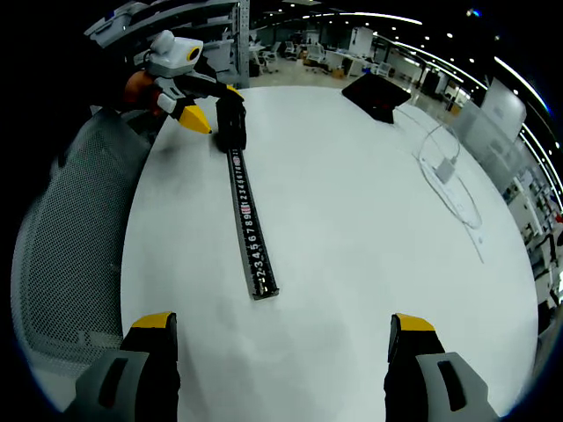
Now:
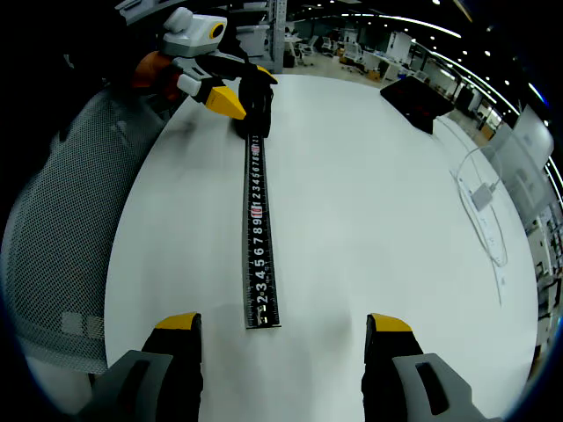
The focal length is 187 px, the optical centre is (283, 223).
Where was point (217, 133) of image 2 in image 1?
[201, 150]
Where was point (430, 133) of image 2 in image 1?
[391, 123]
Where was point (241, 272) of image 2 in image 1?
[240, 261]
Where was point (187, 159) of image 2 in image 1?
[178, 176]
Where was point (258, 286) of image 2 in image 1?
[256, 267]
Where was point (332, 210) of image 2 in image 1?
[307, 202]
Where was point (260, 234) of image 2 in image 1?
[251, 228]
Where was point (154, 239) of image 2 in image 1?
[160, 247]
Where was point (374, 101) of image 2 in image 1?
[336, 102]
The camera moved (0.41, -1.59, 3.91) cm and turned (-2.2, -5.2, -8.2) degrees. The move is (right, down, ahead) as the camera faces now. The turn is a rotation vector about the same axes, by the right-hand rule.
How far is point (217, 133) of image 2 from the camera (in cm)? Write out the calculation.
Match in image 1: (201, 150)
Lens distortion: too large to triangulate
Depth ≈ 25.8 cm
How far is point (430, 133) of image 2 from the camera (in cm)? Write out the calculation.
Match in image 1: (391, 123)
Lens distortion: too large to triangulate
Depth ≈ 32.6 cm
